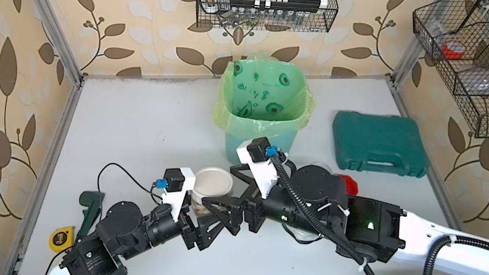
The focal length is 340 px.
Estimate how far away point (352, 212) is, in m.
0.497
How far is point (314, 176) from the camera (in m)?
0.468
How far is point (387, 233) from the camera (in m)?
0.468
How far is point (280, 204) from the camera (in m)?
0.529
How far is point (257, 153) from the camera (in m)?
0.514
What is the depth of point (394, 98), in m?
1.183
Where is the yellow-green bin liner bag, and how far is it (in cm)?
(259, 99), 100.3 cm
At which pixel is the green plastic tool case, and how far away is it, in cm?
(384, 143), 98.3 cm
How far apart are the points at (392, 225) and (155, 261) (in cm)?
69.4
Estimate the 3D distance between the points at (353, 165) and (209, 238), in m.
0.548
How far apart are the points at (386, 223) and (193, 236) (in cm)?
30.3
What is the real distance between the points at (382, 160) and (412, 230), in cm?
57.8
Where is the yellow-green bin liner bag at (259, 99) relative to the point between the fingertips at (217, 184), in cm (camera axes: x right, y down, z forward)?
12.5, -17.1, 38.7
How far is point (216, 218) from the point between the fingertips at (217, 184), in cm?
6.0
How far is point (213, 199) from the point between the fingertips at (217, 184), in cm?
6.2
